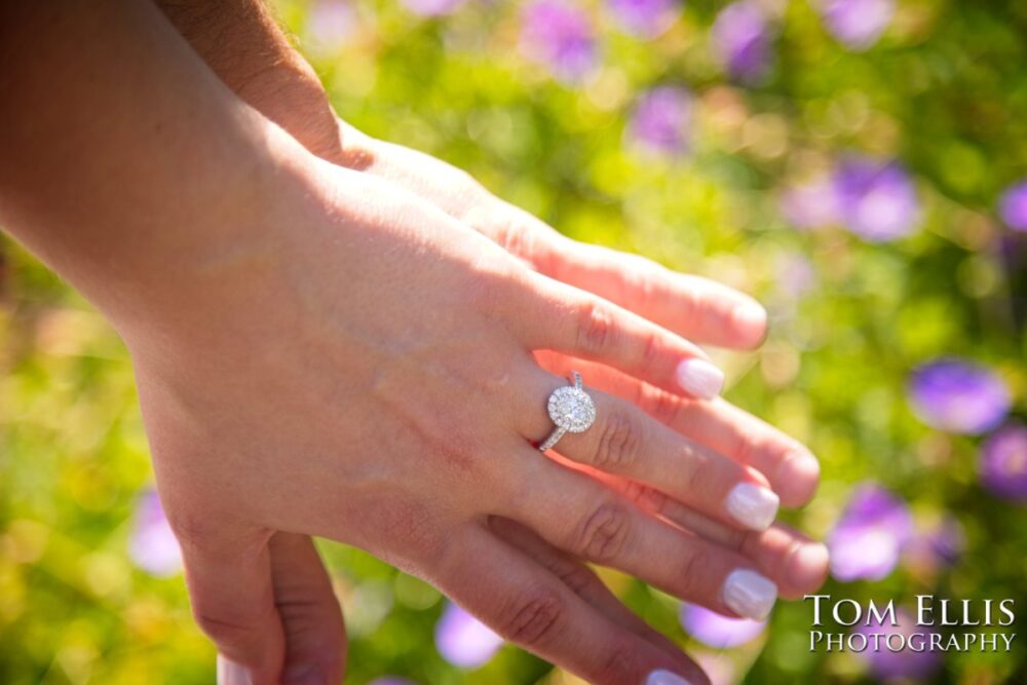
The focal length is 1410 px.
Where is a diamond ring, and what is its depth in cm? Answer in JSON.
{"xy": [569, 411], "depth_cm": 31.6}
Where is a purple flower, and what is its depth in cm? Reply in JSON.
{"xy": [958, 396], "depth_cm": 41.6}
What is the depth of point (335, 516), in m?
0.310
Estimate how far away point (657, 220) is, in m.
0.471
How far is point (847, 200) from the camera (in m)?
0.467
